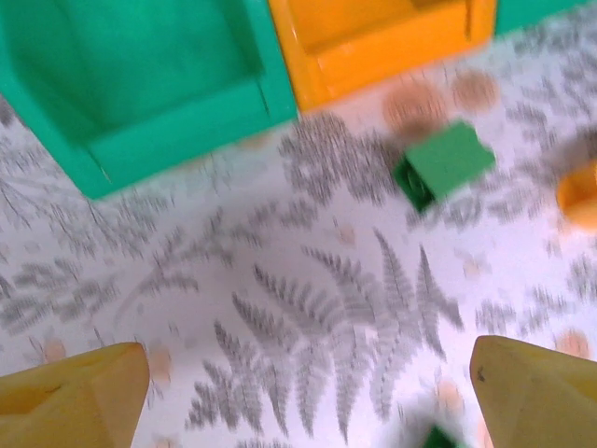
The range from the camera to the green block at <443, 163> is 0.188 m.
The direct distance between the point at <425, 91> and the point at <178, 354> works out to 0.217 m.
Measured from the camera, the point at <178, 354> is 0.195 m away.
The nearer to the camera, of the point at <425, 91> and the point at <374, 425>, is the point at <374, 425>.
The camera depth at the point at <131, 97> is 0.231 m.
Along the camera's viewing axis, the point at <520, 272> is 0.205 m out.
Measured from the camera, the point at <441, 187> is 0.185 m away.
